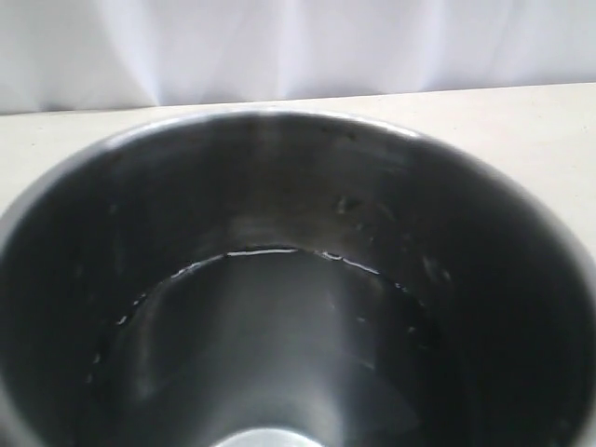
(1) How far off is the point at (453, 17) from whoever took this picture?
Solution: Approx. 479 mm.
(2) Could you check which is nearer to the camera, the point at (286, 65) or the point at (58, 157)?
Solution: The point at (58, 157).
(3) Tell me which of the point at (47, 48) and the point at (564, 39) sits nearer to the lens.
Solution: The point at (47, 48).
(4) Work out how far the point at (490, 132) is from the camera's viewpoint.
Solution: Approx. 440 mm.
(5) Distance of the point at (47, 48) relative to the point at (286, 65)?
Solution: Approx. 207 mm.
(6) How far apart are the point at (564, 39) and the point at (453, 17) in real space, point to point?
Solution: Approx. 161 mm.
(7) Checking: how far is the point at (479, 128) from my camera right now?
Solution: Approx. 448 mm.
